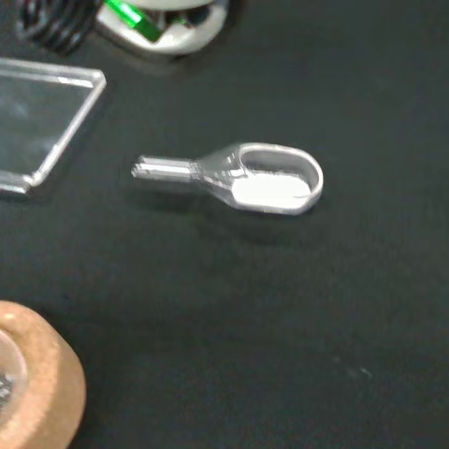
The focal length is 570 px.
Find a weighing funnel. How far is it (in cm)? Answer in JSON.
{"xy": [250, 178], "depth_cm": 31.0}
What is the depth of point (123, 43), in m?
0.395
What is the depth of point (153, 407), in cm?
25.2
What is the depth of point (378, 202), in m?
0.311
